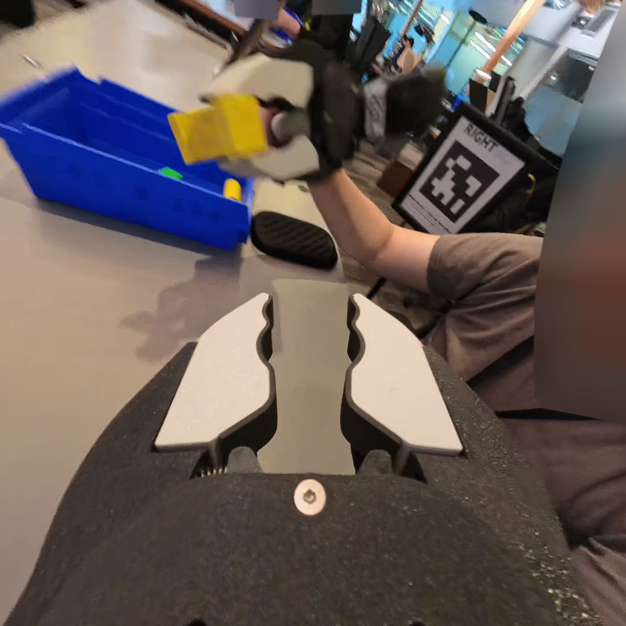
Where along the depth axis is the blue bin at (111, 189), counting from the camera?
0.349 meters or so.

What's the depth of the table at (84, 305) in this frame?
Somewhere near 0.302 meters.

How far away from the viewer does pixel (387, 96) sit?
The camera is 0.220 meters from pixel (387, 96).

So how far away from us is pixel (49, 515) in this picture?
Pixel (49, 515) sits about 0.202 meters away.

How far away does pixel (118, 196) sit from the point where this was shot?
The camera is 0.359 meters from pixel (118, 196).

How far away does pixel (519, 26) sit from the point where this was shot?
Pixel (519, 26) sits about 4.159 meters away.

